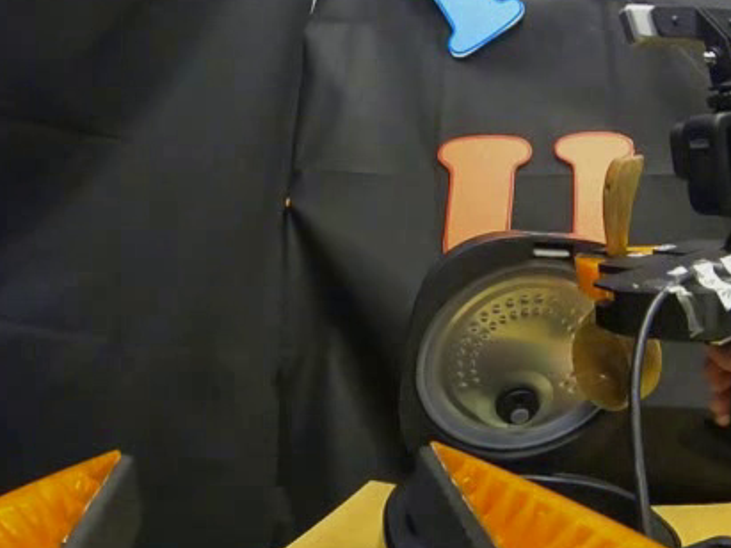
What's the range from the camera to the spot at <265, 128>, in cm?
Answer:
100 cm
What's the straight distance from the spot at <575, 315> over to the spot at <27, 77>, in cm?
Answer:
76 cm
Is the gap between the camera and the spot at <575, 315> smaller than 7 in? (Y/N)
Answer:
N
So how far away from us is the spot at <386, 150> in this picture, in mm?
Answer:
968 mm
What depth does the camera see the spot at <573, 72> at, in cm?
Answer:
83 cm
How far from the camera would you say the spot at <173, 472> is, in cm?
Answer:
83 cm
